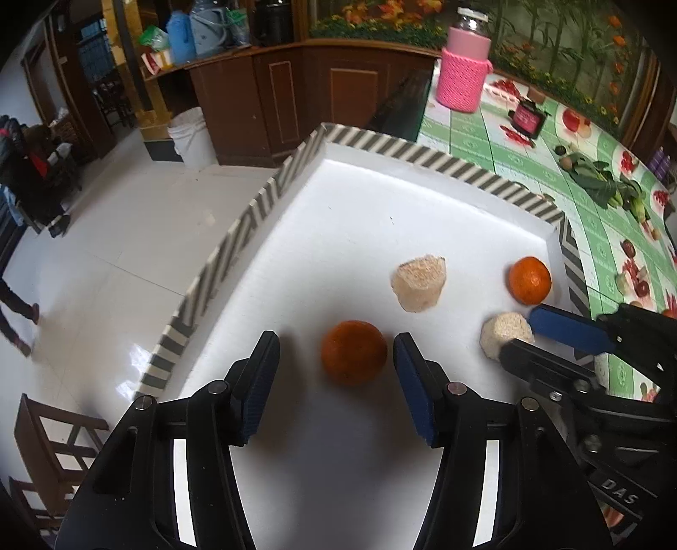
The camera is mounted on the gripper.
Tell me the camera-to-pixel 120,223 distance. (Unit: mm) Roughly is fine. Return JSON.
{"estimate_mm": 1261}

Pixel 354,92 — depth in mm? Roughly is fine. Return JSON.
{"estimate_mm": 1046}

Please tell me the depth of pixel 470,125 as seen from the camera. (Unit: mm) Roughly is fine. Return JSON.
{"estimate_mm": 306}

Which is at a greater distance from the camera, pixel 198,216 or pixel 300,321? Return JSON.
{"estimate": "pixel 198,216"}

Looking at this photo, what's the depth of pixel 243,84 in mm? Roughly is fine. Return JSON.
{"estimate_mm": 958}

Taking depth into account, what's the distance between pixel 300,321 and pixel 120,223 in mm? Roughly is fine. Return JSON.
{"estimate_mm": 1827}

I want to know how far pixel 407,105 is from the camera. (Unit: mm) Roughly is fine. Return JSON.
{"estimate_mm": 311}

